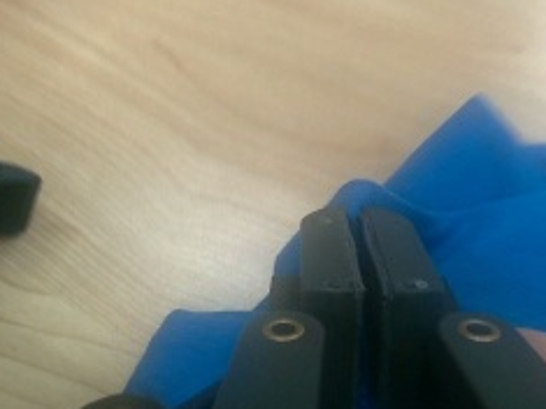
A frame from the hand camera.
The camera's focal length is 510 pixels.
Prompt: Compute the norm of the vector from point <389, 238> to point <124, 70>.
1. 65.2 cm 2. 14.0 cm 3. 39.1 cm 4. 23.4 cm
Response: 2. 14.0 cm

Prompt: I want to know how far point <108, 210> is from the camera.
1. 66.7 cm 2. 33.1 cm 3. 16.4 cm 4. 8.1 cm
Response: 3. 16.4 cm

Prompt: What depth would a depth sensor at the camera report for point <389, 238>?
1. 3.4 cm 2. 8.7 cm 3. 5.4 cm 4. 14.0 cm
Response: 2. 8.7 cm

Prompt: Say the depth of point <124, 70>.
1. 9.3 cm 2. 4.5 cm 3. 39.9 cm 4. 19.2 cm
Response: 4. 19.2 cm

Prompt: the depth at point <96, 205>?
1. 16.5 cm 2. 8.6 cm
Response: 1. 16.5 cm

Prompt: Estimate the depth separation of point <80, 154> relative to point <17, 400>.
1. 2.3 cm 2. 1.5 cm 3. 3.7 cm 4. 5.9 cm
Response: 3. 3.7 cm

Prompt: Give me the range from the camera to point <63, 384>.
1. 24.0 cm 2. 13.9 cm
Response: 2. 13.9 cm

